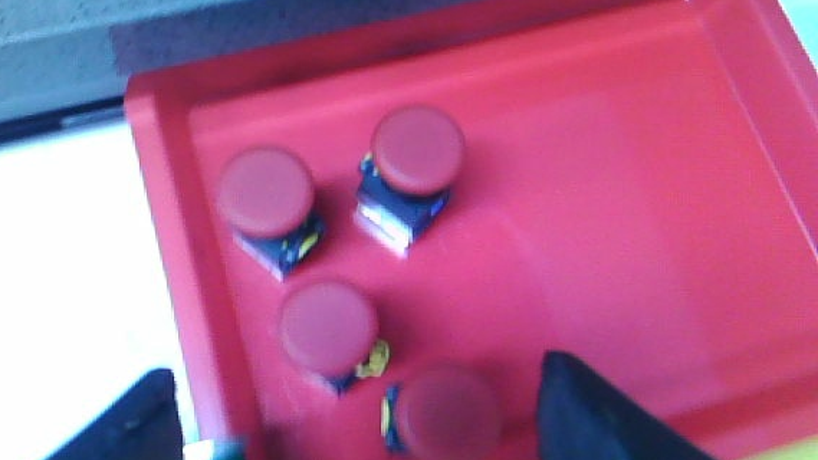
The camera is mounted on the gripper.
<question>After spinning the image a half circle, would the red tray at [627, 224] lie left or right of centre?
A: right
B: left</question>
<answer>B</answer>
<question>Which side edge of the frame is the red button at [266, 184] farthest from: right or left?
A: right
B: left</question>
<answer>A</answer>
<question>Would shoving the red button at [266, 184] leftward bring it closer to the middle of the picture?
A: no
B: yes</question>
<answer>A</answer>
